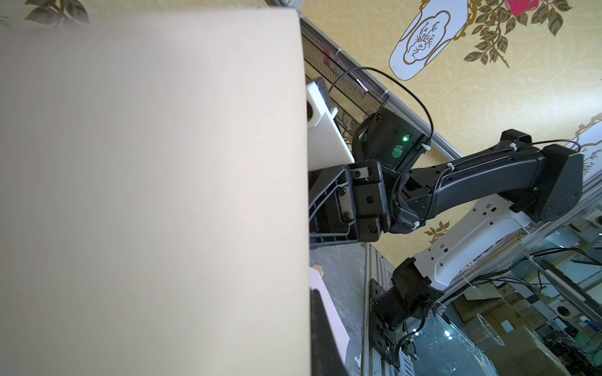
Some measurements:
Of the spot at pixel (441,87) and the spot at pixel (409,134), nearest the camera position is the spot at pixel (409,134).
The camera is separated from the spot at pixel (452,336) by 26.0 inches.
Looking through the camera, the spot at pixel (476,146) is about 25.9 inches away.
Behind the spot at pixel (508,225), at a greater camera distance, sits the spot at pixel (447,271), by 2.1 inches.
